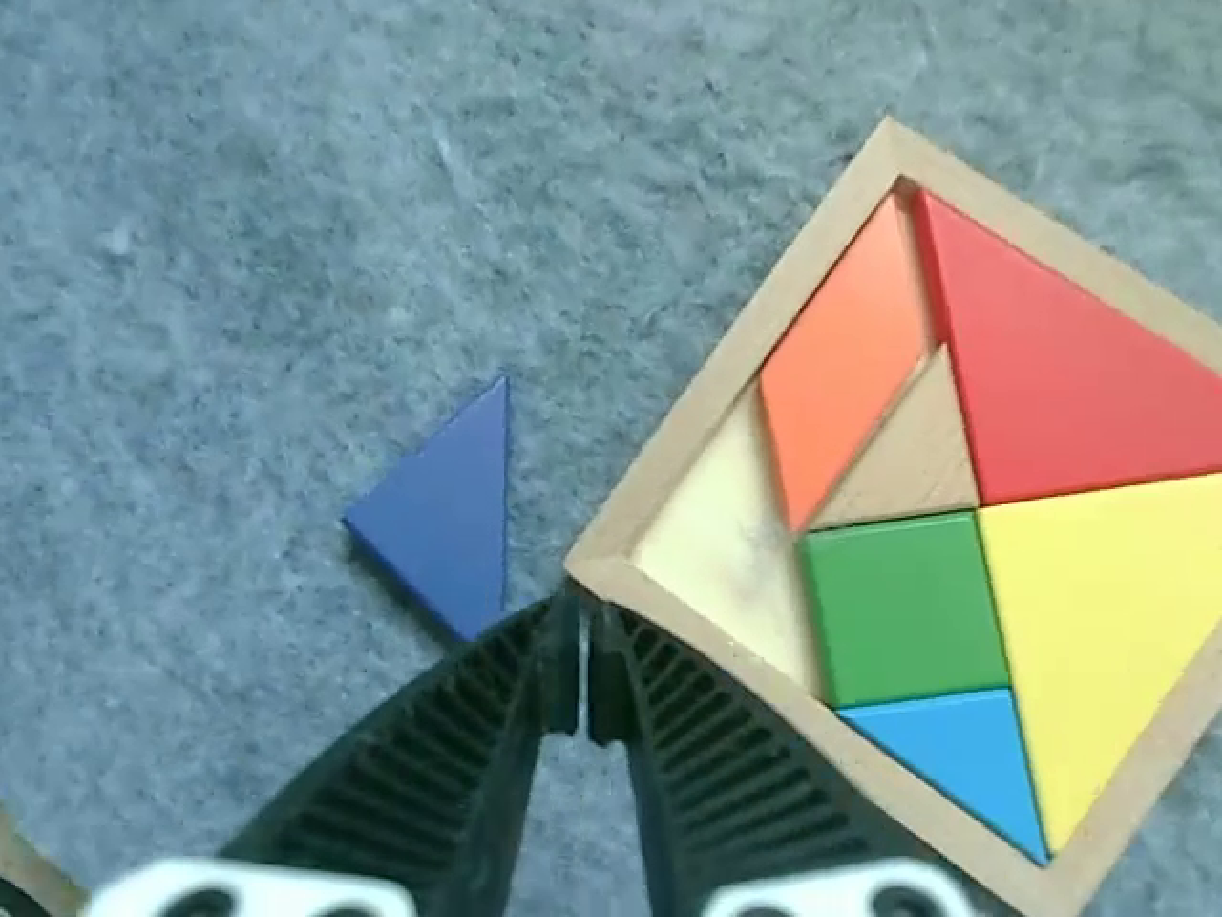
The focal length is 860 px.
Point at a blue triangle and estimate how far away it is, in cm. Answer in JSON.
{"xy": [957, 740], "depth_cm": 16.9}
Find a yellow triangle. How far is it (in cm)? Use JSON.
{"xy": [1104, 574], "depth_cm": 17.0}
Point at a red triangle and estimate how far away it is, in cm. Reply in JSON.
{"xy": [1079, 400], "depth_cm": 17.5}
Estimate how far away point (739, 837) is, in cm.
8.2
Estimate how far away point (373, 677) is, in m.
0.19
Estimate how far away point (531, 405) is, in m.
0.20
